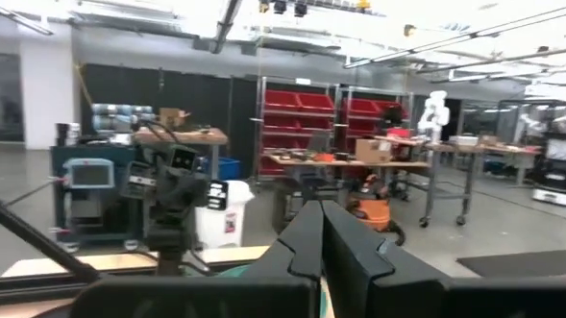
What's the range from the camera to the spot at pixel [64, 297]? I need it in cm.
approx. 61.6 cm

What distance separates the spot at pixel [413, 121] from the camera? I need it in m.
approx. 5.075 m

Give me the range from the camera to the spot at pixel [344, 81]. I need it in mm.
approx. 5418 mm

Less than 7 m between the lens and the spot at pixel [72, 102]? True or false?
true

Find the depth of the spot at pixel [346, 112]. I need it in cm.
approx. 477.1 cm

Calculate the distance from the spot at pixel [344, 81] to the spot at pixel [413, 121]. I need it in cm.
approx. 135.0 cm

